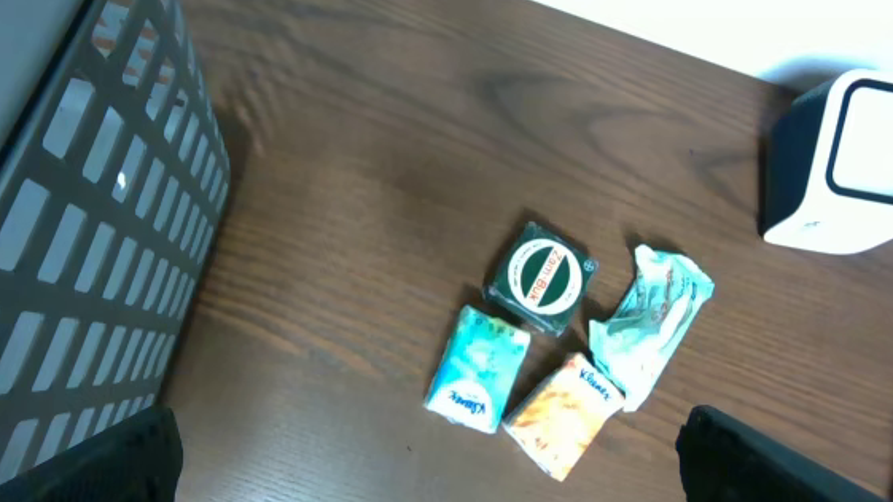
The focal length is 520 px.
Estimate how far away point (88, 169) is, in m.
0.172
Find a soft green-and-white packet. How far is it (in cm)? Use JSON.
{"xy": [632, 341], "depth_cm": 36.2}
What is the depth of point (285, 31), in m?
0.431
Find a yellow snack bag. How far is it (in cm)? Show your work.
Position in the image: (554, 426)
Opposite edges: (529, 454), (604, 378)
Size in pixels = √((604 - 529)² + (454 - 378)²) = 107 px
Actual size ≈ 7.4 cm
Depth = focal length · actual size / size in pixels = 520 · 7.4 / 107 = 36.0 cm
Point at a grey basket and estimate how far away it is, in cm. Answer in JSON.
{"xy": [74, 164], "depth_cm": 16.2}
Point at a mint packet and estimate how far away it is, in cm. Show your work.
Position in the image: (487, 346)
Opposite edges: (458, 422), (498, 320)
Size in pixels = √((498 - 458)² + (422 - 320)²) = 110 px
Actual size ≈ 7.5 cm
Depth = focal length · actual size / size in pixels = 520 · 7.5 / 110 = 35.5 cm
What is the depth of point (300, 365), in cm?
37.2
